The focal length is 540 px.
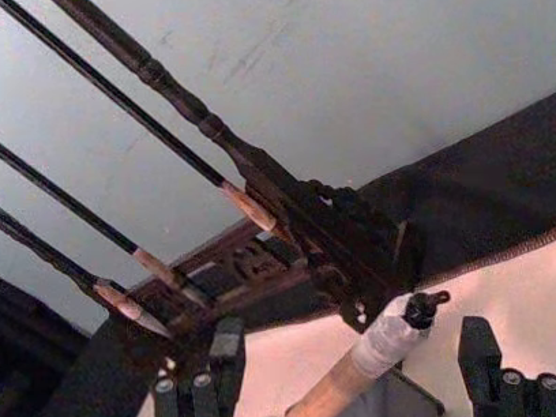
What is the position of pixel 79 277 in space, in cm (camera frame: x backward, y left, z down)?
(-44.8, 15.7, 5.4)

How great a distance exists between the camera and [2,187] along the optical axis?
793mm

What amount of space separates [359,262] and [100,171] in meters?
0.44

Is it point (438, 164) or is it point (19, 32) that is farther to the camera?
point (19, 32)

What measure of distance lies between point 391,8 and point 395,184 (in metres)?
0.14

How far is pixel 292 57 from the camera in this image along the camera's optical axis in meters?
0.42

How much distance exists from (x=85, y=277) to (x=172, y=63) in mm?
195

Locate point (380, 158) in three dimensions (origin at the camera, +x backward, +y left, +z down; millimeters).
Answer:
(-469, -92, -44)

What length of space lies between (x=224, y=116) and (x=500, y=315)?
0.33 metres

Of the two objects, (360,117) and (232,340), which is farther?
(360,117)

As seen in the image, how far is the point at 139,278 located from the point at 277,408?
20.41 inches

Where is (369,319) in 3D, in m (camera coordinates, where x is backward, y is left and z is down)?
(-0.306, -0.053, 0.063)

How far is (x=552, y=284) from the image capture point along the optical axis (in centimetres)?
24.2

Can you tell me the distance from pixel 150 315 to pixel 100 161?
0.25 meters

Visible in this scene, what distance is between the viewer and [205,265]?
39.5cm

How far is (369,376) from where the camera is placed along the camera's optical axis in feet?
0.58

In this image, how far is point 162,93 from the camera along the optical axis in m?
0.28

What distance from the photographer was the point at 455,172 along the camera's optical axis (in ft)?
1.23

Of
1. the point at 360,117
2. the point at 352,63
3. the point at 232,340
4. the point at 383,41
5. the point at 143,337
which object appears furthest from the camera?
the point at 143,337

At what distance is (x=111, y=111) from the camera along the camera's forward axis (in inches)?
22.25

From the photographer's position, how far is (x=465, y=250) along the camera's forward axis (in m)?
0.32

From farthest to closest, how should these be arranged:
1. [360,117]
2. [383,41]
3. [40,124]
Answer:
[40,124], [360,117], [383,41]
